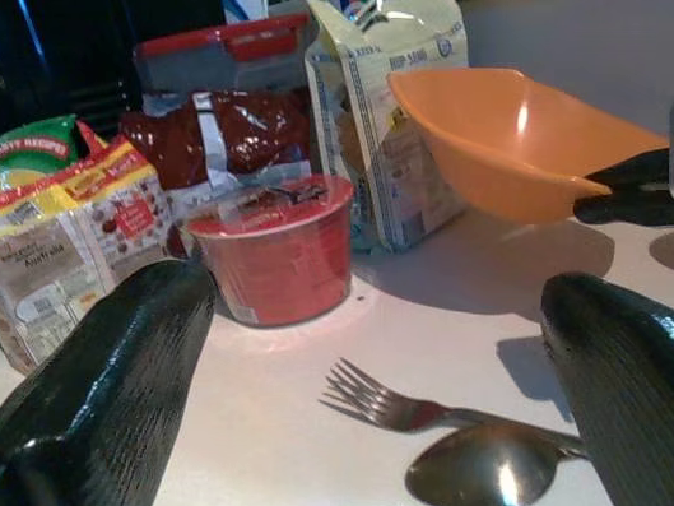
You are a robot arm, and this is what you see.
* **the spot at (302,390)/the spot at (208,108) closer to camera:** spot at (302,390)
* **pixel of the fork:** (386,400)
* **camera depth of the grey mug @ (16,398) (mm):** Not in this picture.
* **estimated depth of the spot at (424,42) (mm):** 423
